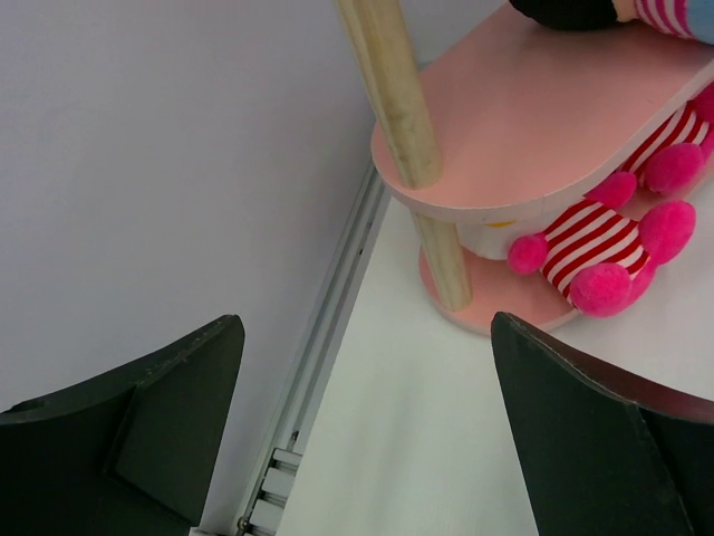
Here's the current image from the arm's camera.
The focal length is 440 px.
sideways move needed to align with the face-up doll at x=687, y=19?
Close to 18.0 centimeters right.

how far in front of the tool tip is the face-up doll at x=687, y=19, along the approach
18.4 centimeters from the fingertips.

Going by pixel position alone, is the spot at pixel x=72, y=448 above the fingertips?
No.

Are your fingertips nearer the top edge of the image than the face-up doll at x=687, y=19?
No.

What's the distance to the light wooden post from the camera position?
Approximately 20.0 centimeters.

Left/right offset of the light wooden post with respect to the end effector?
0.4 centimeters right to line up with the light wooden post.

